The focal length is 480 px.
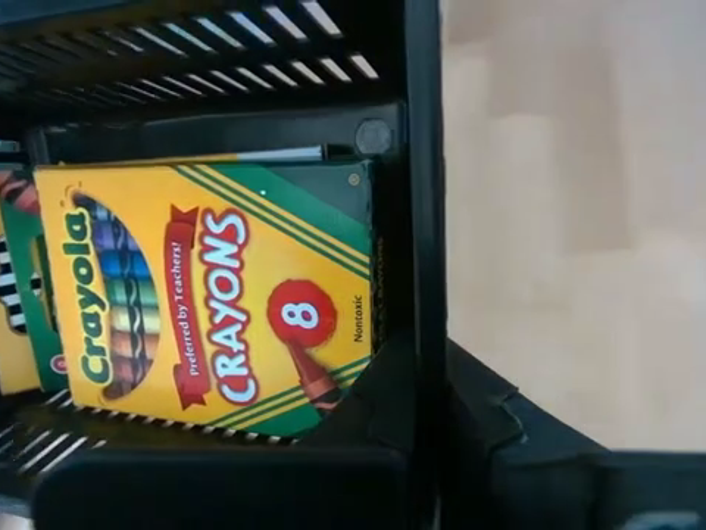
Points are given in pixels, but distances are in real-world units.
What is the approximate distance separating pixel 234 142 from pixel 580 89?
0.30 meters

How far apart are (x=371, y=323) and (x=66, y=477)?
112 millimetres

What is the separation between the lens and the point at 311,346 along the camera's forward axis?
15.2 centimetres

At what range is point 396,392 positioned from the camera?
74mm

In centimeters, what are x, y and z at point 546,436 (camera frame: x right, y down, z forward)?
(2.5, 2.2, 6.0)

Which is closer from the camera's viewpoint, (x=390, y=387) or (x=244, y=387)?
(x=390, y=387)

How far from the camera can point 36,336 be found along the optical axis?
20.9 centimetres

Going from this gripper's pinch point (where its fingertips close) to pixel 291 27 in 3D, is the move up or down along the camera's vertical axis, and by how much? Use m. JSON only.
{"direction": "up", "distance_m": 0.083}

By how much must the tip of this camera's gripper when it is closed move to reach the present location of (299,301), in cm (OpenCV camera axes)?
(-3.1, -0.9, 4.2)

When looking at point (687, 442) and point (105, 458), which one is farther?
point (687, 442)

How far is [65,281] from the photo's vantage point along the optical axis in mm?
180

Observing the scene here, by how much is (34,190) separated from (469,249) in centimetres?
26.0

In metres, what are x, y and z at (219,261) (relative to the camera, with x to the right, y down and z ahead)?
(-0.043, -0.001, 0.157)

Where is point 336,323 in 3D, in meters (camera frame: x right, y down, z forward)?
(-0.005, 0.018, 0.148)

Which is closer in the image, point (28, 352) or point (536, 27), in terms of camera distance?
point (28, 352)

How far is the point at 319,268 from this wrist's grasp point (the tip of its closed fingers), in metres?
0.05

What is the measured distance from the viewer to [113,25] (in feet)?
0.41

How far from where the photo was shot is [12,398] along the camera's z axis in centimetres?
21.0

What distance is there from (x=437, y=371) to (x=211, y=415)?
0.379 feet

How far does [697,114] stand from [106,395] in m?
0.39

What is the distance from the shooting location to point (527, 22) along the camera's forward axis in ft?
1.38

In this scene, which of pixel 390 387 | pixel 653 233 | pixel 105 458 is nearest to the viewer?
pixel 105 458

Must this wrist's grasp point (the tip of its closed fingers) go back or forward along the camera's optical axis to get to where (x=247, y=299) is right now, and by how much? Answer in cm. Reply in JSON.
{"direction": "forward", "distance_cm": 4.7}

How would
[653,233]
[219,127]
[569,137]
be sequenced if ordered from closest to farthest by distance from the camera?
[219,127] < [653,233] < [569,137]

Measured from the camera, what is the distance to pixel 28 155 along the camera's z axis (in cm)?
21.9

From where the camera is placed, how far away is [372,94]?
0.17 m
